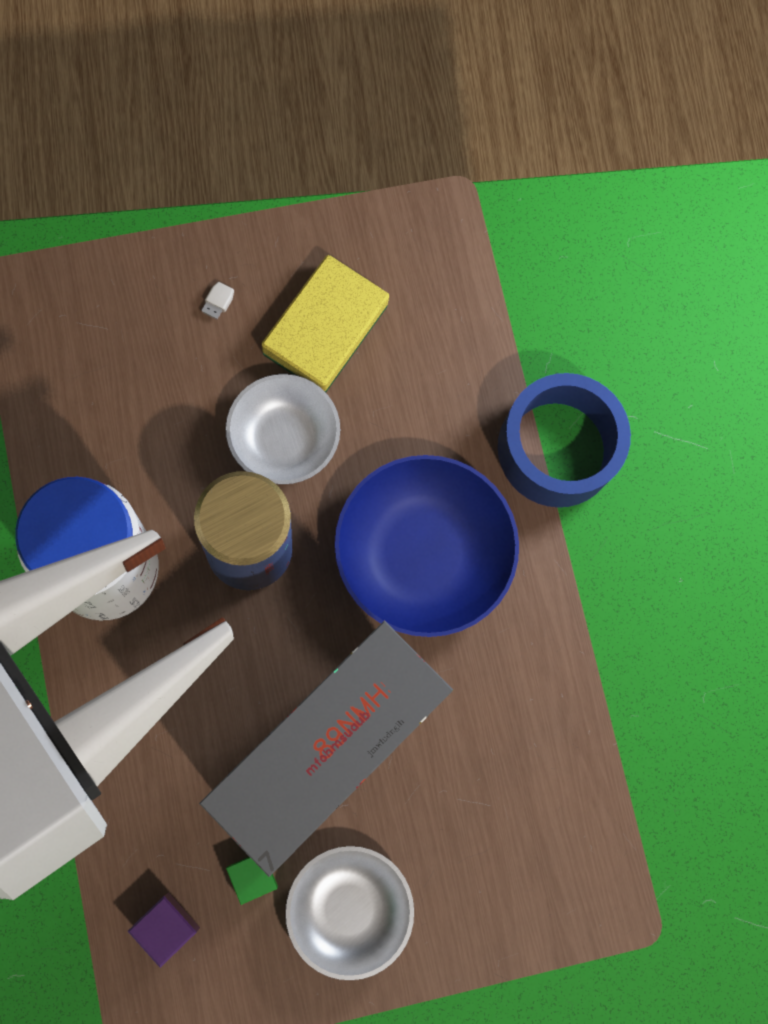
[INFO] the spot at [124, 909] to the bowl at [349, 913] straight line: 16cm
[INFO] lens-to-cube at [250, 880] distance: 92cm
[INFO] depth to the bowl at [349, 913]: 94cm
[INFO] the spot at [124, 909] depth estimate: 94cm
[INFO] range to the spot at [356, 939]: 94cm
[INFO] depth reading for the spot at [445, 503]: 101cm
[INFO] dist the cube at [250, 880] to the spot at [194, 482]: 30cm
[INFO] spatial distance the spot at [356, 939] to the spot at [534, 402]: 43cm
